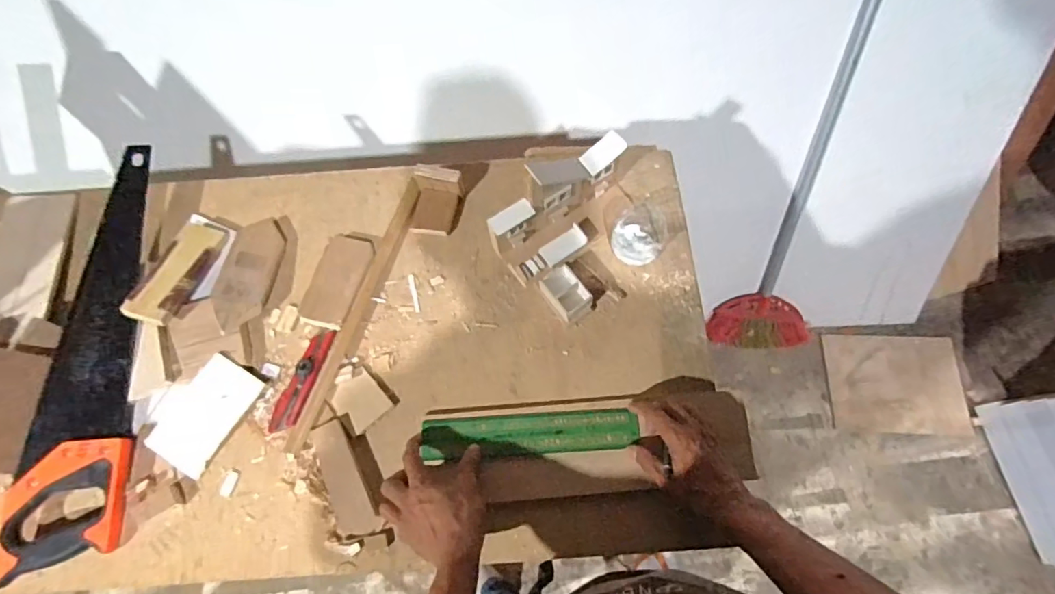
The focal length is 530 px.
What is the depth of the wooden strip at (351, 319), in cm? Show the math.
Edges: (418, 184), (290, 452)
Actual span across the view: about 38.4 cm
Apparent span = sqrt((418 - 290)^2 + (452 - 184)^2) = 297 px
Depth = focal length * actual span / apparent span = 530 * 38.4 / 297 = 68.5 cm
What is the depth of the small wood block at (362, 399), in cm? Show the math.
Edges: (342, 368), (382, 416)
Actual span across the view: about 7.6 cm
Apparent span = sqrt((382 - 342)^2 + (416 - 368)^2) = 62 px
Depth = focal length * actual span / apparent span = 530 * 7.6 / 62 = 65.0 cm
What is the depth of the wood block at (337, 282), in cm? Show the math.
Edges: (357, 234), (316, 326)
Actual span across the view: about 13.2 cm
Apparent span = sqrt((357 - 316)^2 + (326 - 234)^2) = 101 px
Depth = focal length * actual span / apparent span = 530 * 13.2 / 101 = 69.3 cm
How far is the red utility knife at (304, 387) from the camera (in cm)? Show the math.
Edges: (324, 331), (276, 432)
Actual span across the view: about 13.8 cm
Apparent span = sqrt((324 - 276)^2 + (432 - 331)^2) = 112 px
Depth = focal length * actual span / apparent span = 530 * 13.8 / 112 = 65.3 cm
